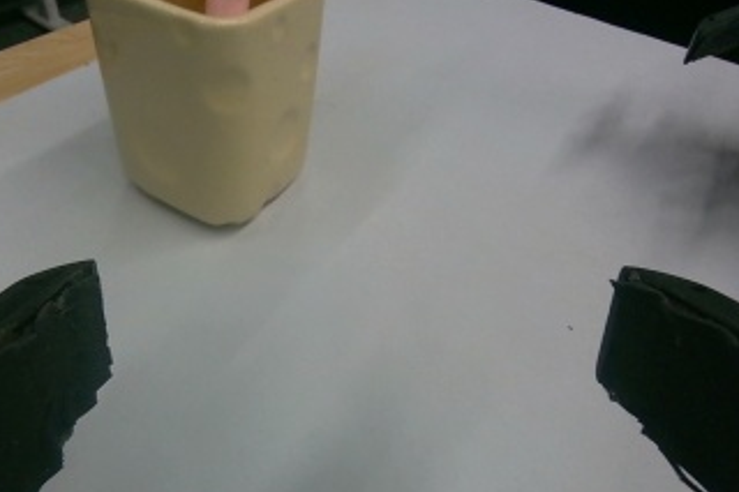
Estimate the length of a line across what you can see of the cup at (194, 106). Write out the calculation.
True span ≈ 9.8 cm
Endpoints: (109, 106), (312, 106)
Span in pixels = 312 − 109 = 203 px
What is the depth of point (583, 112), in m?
0.384
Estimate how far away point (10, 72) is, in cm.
38.2
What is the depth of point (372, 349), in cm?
22.7
